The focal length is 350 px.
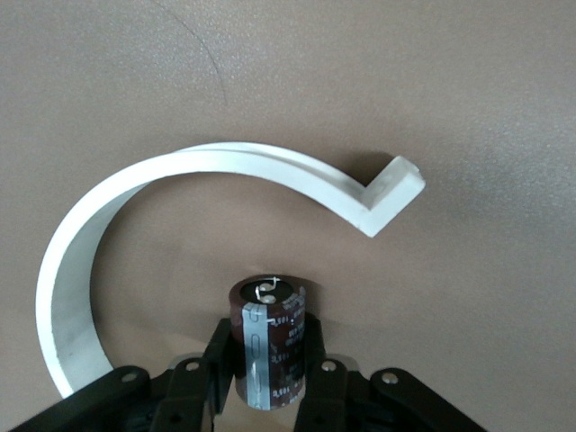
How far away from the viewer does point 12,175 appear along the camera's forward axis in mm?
149

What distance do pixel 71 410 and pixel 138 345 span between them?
0.08 metres

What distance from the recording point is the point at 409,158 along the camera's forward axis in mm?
134

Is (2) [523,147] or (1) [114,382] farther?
(2) [523,147]

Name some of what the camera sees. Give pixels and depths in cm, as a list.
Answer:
- upright brown electrolytic capacitor (270, 342): 13.0 cm
- curved white plastic strip (225, 162): 11.5 cm

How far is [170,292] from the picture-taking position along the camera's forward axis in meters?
0.16

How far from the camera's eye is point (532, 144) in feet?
0.42

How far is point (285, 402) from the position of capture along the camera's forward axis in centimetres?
13.9

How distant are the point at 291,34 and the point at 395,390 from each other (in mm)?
123

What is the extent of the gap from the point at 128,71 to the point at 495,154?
143mm

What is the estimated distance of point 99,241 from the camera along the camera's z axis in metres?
0.15

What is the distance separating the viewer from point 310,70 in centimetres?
12.7

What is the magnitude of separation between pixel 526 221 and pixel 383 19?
9.5 centimetres

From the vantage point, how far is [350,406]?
0.347ft

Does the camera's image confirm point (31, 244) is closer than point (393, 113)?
No

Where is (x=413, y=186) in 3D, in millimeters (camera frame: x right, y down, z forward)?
(39, -11, 111)

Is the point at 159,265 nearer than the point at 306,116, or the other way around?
the point at 306,116

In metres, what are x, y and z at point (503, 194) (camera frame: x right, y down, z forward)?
(0.083, -0.010, 0.135)
